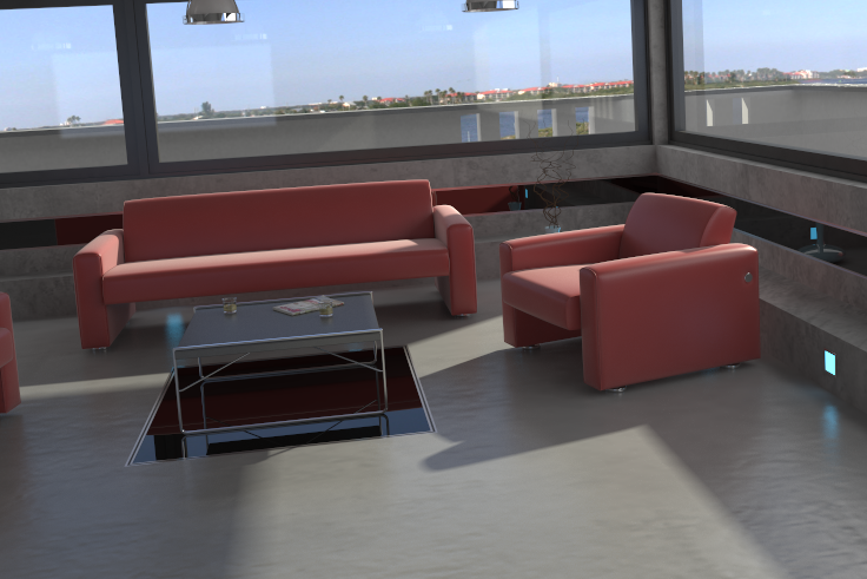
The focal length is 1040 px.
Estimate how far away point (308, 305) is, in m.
5.86
